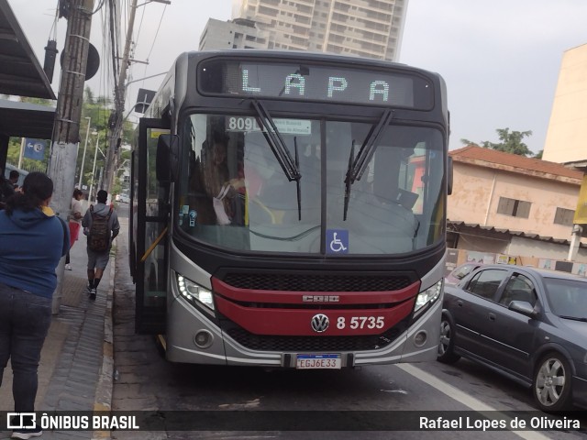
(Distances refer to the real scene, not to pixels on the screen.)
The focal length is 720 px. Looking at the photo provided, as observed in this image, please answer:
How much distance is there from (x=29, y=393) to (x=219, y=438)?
1.56 metres

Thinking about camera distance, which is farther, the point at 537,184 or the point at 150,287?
the point at 537,184

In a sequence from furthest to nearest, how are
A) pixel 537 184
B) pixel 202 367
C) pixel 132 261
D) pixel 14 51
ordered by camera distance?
pixel 537 184, pixel 132 261, pixel 14 51, pixel 202 367

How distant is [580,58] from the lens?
5438cm

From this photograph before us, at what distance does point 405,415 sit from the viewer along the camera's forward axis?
6652 millimetres

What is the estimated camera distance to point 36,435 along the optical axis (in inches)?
195

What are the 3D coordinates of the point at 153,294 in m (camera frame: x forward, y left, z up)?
(7.30, 1.42, -0.76)

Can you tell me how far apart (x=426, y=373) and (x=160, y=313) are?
11.5ft

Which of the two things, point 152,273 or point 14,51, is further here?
point 14,51

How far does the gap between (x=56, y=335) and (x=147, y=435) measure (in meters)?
3.29

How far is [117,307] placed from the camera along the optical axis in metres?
12.6

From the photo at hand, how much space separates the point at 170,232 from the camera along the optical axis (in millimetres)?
6785

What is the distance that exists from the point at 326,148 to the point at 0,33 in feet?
14.6

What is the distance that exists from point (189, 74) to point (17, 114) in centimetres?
937

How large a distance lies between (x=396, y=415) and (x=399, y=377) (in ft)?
5.66

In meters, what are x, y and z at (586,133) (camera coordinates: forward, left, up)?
(52.06, -21.30, 6.30)

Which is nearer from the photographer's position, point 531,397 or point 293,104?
point 293,104

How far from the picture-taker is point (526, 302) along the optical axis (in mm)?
8133

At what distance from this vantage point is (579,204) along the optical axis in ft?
90.2

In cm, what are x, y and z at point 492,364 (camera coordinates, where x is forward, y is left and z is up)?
(864, -240, -174)

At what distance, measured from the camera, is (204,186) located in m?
6.64

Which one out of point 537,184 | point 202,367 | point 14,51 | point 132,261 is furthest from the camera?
point 537,184

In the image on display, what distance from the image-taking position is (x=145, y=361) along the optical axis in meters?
8.50
